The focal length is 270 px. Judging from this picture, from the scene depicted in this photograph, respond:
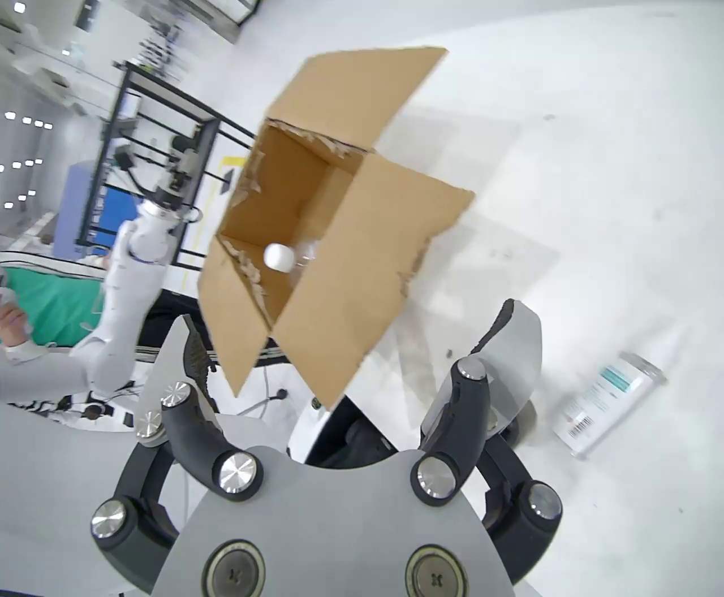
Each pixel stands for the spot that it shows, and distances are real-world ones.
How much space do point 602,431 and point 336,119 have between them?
0.423 metres

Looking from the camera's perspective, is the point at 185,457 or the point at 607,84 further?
the point at 607,84

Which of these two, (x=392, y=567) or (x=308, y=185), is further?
(x=308, y=185)

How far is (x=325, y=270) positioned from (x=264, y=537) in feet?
0.825

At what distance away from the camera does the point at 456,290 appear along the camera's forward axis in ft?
1.138

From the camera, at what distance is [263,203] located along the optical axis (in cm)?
52.5

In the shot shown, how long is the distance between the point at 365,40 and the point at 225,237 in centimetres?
198.2

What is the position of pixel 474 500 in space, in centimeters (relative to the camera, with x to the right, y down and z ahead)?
(14.3, 22.9, 28.7)

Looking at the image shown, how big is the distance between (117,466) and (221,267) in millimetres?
312

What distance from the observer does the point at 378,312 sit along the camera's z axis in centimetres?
23.7

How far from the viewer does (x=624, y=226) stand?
0.774 feet

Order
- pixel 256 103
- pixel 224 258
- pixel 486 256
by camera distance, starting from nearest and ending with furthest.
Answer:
pixel 486 256 < pixel 224 258 < pixel 256 103

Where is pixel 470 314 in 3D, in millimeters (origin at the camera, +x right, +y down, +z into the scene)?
(152, 27, 329)

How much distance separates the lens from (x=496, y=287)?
0.313 metres

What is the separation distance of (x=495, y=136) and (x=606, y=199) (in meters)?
0.158

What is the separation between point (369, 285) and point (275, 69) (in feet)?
11.258

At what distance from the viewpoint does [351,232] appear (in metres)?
0.272

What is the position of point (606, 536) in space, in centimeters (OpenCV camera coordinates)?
(23.3, 21.6, 20.7)

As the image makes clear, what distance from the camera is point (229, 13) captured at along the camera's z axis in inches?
144.45

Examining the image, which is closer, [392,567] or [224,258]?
[392,567]

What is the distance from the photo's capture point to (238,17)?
371.0 centimetres

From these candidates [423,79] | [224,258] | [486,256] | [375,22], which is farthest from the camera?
[375,22]

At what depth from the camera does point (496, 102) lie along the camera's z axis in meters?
0.345
